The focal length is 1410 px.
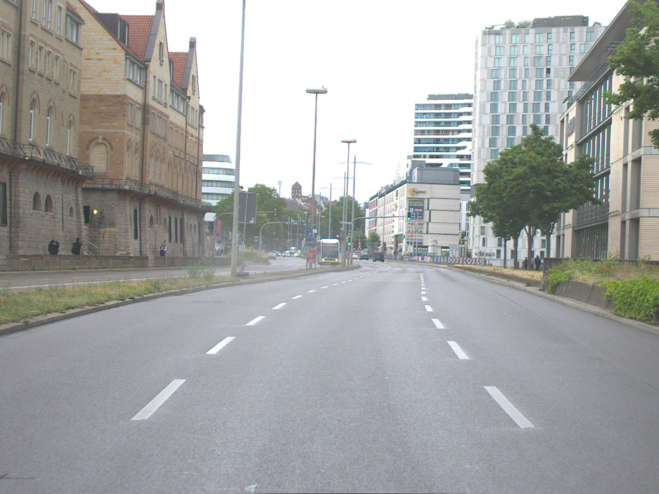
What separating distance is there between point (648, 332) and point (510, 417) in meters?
11.4

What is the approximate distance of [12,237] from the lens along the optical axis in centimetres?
7533

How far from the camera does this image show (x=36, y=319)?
21.1 meters

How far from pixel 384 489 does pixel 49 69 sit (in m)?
74.1

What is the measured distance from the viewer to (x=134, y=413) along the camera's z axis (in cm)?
1150

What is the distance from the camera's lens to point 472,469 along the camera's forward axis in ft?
29.8

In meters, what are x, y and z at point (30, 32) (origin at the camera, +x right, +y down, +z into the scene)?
(-16.48, -11.75, 77.89)

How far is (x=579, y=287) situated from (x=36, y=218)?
4735 cm

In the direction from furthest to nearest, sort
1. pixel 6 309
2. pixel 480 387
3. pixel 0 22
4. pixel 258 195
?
pixel 0 22 > pixel 258 195 > pixel 6 309 > pixel 480 387

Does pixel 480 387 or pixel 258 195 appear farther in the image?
pixel 258 195

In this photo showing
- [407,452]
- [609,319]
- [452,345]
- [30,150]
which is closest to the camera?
[407,452]

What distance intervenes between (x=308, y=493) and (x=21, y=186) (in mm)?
70798

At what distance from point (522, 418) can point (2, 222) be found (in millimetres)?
64614

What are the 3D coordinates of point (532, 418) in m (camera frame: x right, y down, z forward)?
(1.68, 1.40, 11.64)

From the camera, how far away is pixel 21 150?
76.9 meters

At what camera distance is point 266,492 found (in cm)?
826

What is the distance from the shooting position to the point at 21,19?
250 feet

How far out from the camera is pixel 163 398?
12625 millimetres

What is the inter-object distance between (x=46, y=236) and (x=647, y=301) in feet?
193

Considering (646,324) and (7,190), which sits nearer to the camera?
(646,324)

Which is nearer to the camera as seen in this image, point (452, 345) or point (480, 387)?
point (480, 387)

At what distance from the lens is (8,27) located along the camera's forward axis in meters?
74.2

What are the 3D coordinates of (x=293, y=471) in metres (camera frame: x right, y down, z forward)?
(-0.23, 1.41, 8.90)
